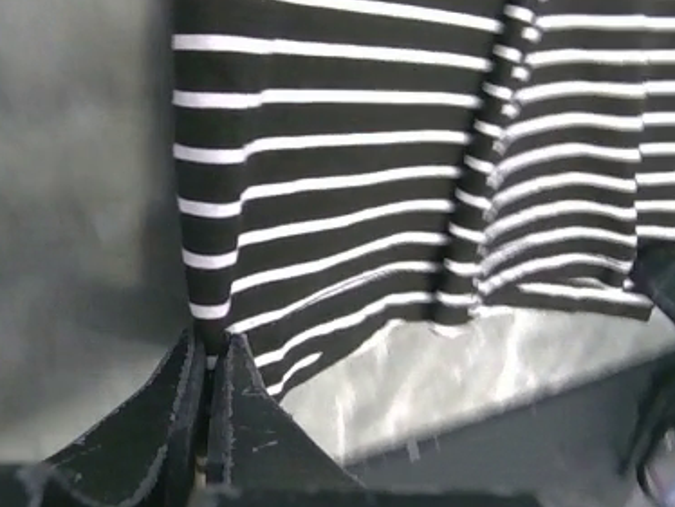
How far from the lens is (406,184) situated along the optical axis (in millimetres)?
191

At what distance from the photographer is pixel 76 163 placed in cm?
13.6

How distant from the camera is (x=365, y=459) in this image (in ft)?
0.83

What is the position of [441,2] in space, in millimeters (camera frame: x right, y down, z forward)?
(24, -60, 174)

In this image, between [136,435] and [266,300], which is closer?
[136,435]

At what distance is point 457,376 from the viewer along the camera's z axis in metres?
0.27

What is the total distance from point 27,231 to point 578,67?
16.2cm

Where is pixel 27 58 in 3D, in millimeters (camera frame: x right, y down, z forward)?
(-56, -35, 122)

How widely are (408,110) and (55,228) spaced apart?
0.09 m

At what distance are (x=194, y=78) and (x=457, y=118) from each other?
3.27 inches

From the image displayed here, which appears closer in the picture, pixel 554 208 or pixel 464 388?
pixel 554 208

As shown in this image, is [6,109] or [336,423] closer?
[6,109]

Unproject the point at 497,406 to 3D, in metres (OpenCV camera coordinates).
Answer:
(0.066, 0.064, 0.306)

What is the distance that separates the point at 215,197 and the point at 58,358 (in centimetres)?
5.2

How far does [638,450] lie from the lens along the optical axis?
42.4 cm

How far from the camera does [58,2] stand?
0.12 m

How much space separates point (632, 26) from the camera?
0.722 feet

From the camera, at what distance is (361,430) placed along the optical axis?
9.65 inches

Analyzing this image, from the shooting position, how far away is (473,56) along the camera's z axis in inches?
7.41

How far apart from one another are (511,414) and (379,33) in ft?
0.67

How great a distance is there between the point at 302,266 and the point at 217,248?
3.3 centimetres

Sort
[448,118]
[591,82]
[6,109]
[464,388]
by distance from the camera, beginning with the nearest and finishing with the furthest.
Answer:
[6,109] < [448,118] < [591,82] < [464,388]

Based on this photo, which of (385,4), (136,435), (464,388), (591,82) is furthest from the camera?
(464,388)
